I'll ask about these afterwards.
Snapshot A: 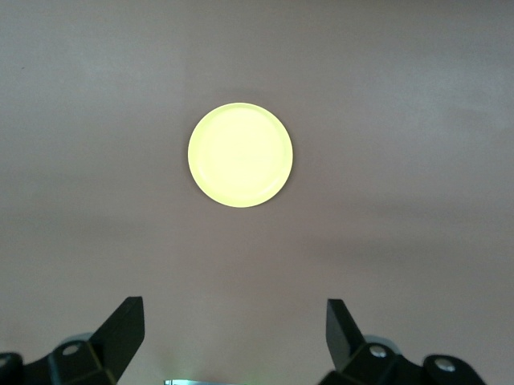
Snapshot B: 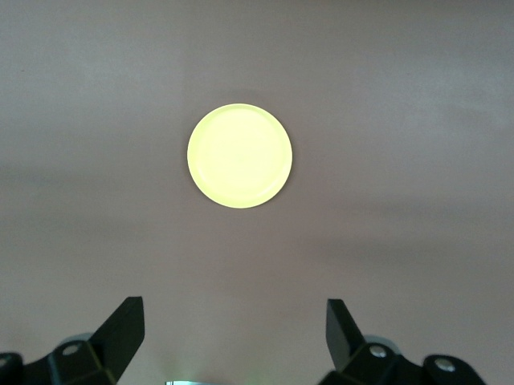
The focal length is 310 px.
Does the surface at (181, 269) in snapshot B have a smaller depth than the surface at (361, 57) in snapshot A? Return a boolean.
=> false
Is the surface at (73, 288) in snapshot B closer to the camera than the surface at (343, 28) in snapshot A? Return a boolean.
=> false
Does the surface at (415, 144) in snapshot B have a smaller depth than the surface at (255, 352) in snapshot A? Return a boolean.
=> true
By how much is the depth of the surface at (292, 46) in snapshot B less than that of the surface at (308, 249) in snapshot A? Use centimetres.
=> 8.1 centimetres
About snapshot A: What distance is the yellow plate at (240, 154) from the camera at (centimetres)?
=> 56.0 centimetres
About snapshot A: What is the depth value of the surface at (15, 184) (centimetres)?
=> 57.9 centimetres
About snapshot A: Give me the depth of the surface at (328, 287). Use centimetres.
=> 62.0 centimetres
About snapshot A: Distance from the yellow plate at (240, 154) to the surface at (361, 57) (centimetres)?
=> 26.5 centimetres
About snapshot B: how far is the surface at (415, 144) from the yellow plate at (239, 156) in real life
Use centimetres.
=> 31.5 centimetres
